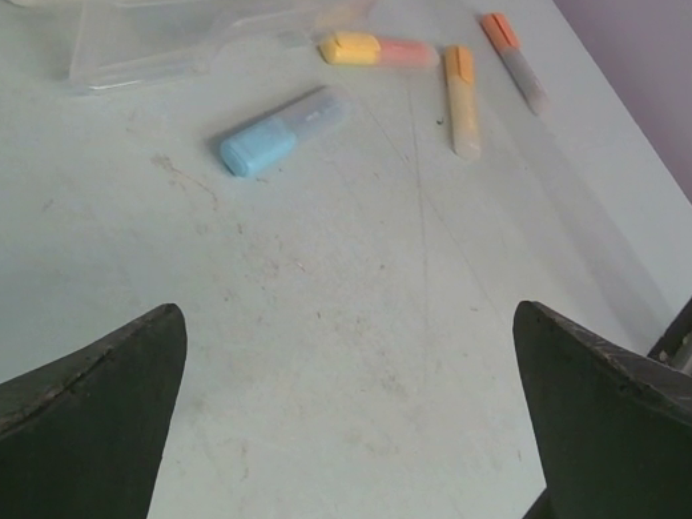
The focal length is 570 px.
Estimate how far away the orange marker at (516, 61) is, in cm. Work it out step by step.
Physical span ≈ 11.0 cm
Edges: (489, 14), (545, 110)
Span in the image = √((545 - 489)² + (110 - 14)²) = 111 px
Distance = focal length · physical span / span in the image = 570 · 11.0 / 111 = 56.5 cm
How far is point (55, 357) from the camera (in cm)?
23.0
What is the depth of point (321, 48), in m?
0.41
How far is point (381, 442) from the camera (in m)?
0.30
